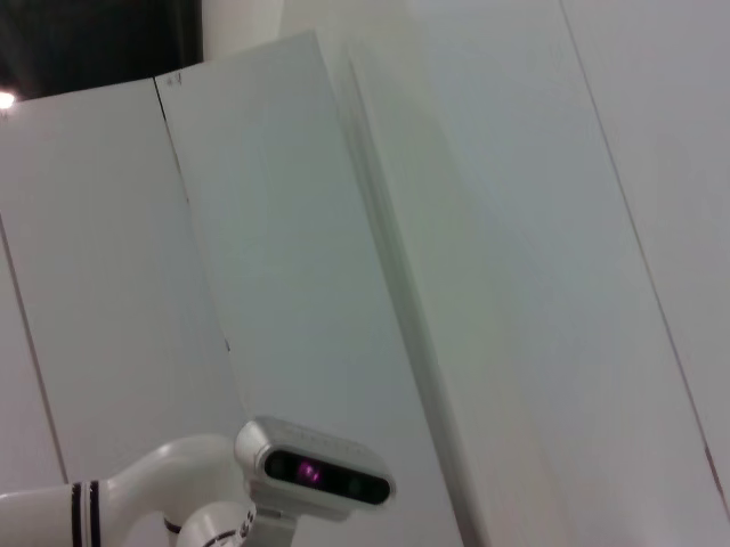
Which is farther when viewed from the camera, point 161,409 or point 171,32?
point 171,32

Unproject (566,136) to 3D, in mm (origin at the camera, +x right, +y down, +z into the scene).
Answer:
(214, -156, 770)

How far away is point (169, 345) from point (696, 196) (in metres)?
1.197

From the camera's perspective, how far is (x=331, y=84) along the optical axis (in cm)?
159.7

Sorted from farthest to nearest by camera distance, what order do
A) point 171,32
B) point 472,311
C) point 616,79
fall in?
1. point 171,32
2. point 472,311
3. point 616,79

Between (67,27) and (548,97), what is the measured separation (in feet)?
13.591

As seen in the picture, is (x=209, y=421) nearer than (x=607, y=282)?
No

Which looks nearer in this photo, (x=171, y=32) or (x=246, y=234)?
(x=246, y=234)

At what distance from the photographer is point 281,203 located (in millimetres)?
1551

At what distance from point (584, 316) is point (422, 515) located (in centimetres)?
82.4

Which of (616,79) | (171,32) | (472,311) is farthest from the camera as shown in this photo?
(171,32)

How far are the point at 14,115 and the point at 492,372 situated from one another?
3.902 feet

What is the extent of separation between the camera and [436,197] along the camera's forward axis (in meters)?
1.175

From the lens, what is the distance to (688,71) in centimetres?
57.6

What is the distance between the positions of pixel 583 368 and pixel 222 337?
0.897m

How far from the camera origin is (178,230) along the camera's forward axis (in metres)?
1.554

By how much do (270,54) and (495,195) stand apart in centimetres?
82.8

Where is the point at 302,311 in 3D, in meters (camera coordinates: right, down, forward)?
(-0.156, 0.079, 1.534)

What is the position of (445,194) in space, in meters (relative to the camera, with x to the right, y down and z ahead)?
(0.119, -0.135, 1.134)

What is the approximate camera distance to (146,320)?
1528 mm

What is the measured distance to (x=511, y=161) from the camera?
90.0 cm

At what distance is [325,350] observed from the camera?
152.6cm

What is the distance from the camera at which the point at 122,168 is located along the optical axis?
1561 mm
